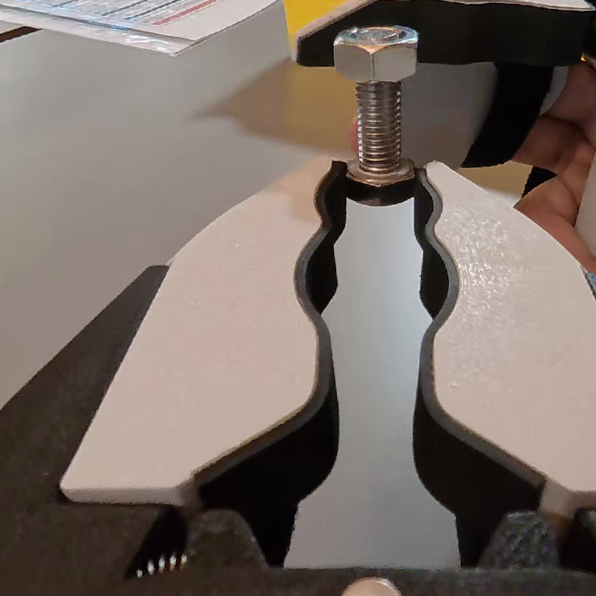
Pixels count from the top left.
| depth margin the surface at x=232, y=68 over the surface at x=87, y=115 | 0.061 m |
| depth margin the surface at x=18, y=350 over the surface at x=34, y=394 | 0.170 m |
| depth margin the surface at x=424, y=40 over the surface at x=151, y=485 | 0.061 m |
